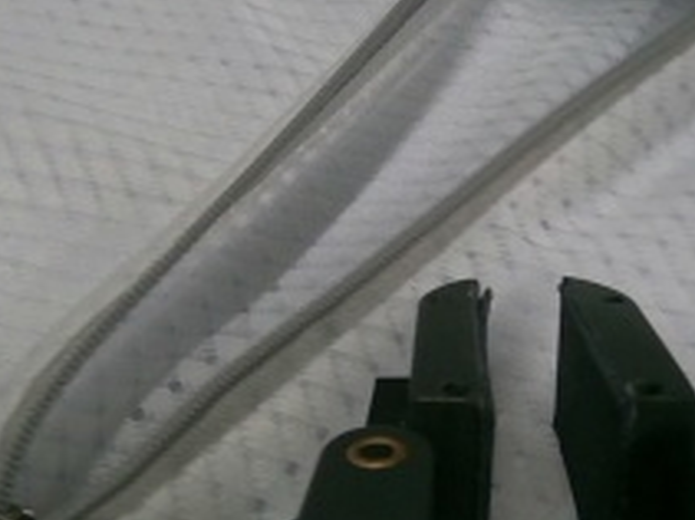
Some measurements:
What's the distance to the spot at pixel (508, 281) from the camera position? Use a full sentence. The camera is separated from the spot at pixel (508, 281) by 0.126m.
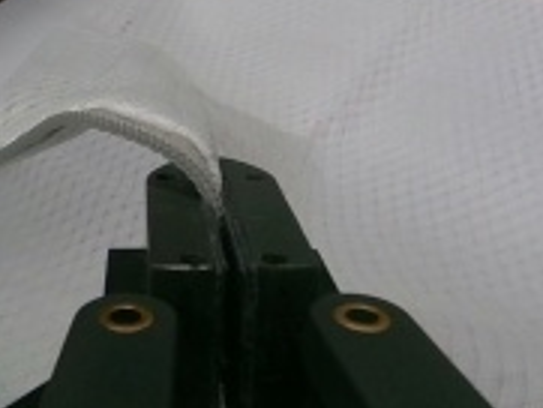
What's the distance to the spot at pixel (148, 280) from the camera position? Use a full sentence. The camera is separated from the spot at pixel (148, 280) by 0.080m.
